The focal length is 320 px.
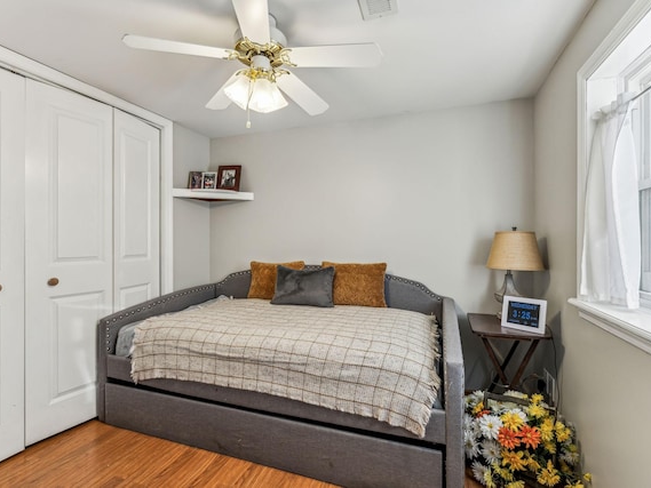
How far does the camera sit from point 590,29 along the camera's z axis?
4.95 feet

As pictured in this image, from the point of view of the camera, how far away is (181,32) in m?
1.59

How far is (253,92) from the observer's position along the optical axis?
1.61 metres

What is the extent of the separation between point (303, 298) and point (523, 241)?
5.17ft

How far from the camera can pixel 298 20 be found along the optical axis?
4.94 ft

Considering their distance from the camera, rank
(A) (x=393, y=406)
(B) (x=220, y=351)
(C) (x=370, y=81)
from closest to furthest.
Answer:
1. (A) (x=393, y=406)
2. (B) (x=220, y=351)
3. (C) (x=370, y=81)

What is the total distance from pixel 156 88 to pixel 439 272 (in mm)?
2493

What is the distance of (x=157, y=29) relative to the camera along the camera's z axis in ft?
5.12

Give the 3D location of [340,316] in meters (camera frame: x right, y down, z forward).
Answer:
(0.10, 0.49, 2.22)

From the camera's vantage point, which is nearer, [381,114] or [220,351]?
[220,351]

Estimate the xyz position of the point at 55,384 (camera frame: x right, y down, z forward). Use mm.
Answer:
(-1656, 861, 1942)

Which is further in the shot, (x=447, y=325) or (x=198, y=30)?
(x=447, y=325)

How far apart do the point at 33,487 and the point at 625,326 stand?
2618 mm

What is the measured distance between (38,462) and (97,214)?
1.47m

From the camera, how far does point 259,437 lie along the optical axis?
66.1 inches

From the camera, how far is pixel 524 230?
2.46 meters

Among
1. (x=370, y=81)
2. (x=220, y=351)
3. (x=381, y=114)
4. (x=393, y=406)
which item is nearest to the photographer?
(x=393, y=406)

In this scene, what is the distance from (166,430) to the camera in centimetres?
189

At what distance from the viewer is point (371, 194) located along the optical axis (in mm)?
2813

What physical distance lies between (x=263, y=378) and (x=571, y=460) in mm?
1501

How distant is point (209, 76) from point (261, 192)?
1.26 meters

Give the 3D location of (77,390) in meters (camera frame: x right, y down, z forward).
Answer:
(-1.60, 0.94, 2.05)
